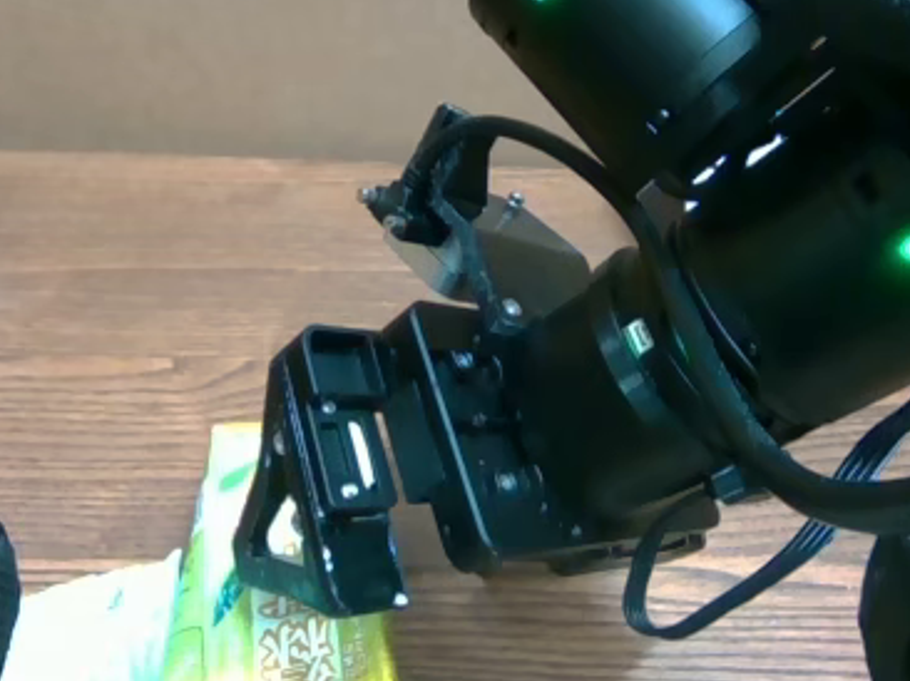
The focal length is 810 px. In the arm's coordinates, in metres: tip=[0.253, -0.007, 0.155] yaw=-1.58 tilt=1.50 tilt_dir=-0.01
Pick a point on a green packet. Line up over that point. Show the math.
Green packet: pixel (289, 639)
Going straight down, the gripper lands: below the image
Error right in the image ≈ -0.027 m
Error up in the image ≈ 0.065 m
Image right, in the arm's axes = (cos(yaw), sin(yaw)) = (cos(-1.58), sin(-1.58)) = (-0.009, -1.000)
Image up, in the arm's axes = (-sin(yaw), cos(yaw)) = (1.000, -0.009)
Move = error right * image right + error up * image up = -0.027 * (-0.009, -1.000) + 0.065 * (1.000, -0.009) = (0.065, 0.026) m
Target = tip + move = (0.253, -0.007) + (0.065, 0.026) = (0.318, 0.019) m
Distance to move = sqrt(0.065^2 + 0.026^2) = 0.070 m
Lined up to begin with (within 0.02 m)? 0.070 >= 0.02, so no
